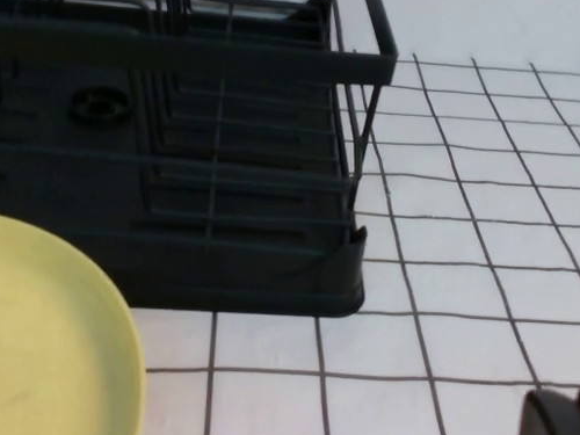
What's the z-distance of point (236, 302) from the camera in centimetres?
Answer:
Approx. 32.7 cm.
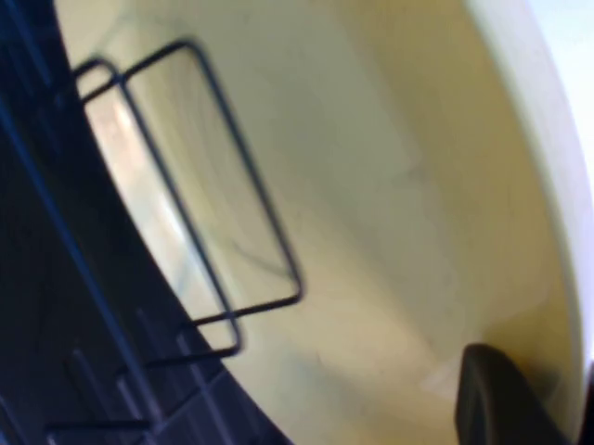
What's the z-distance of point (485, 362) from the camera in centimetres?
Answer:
Approx. 10.2 cm.
